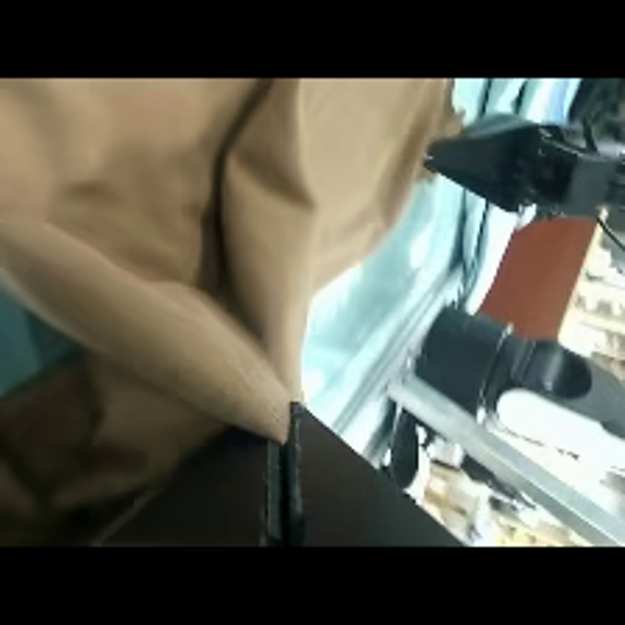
> I want to know how far the spot at column 411, row 433 is from the camera. [m]
0.694
> What is the depth value of the spot at column 330, row 325? [m]
0.452
> Would you say the spot at column 509, row 358 sits under 1 m away from the camera?
yes
> What's the depth to the spot at column 431, row 366? [m]
0.689
> Work out how far the spot at column 408, row 352 is from the camera's viewpoint. [m]
0.657
> Range to the spot at column 389, row 389? [m]
0.636
> Range to the spot at column 422, row 297? [m]
0.640
